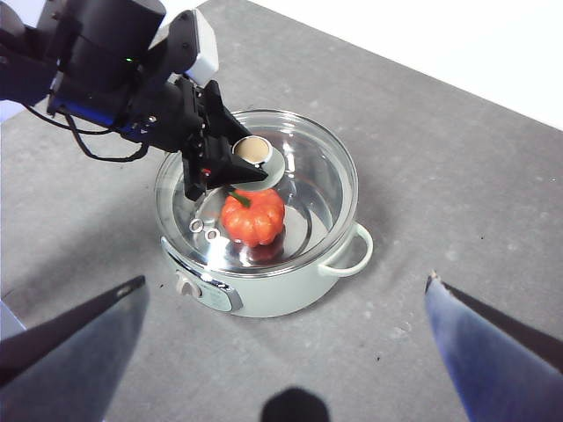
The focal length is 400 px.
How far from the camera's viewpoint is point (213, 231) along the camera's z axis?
0.532 m

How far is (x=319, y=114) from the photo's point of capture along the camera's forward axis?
73.3 cm

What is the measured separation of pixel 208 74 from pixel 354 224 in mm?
233

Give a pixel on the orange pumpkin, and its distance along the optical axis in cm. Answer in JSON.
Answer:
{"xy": [253, 216], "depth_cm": 48.1}

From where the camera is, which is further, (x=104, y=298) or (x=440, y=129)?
(x=440, y=129)

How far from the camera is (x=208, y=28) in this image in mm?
314

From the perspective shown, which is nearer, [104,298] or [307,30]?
[104,298]

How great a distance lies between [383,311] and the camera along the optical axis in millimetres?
518

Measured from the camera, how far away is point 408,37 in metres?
0.770

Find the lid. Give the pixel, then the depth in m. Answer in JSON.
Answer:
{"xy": [317, 175], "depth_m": 0.533}

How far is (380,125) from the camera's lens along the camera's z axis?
0.714 m

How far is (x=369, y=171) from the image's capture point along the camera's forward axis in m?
0.654

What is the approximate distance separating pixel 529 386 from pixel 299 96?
0.728 meters

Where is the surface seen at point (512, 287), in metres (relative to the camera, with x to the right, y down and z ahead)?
(0.299, 0.105, 0.532)

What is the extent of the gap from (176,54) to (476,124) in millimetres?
584

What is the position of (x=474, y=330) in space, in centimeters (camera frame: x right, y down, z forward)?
(4.8, 3.1, 10.3)

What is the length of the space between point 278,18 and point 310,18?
8.0cm

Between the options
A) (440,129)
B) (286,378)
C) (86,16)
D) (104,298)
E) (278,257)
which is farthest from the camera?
(440,129)

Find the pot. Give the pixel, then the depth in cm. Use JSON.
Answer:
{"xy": [281, 294], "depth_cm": 44.2}

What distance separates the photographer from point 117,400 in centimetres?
46.3
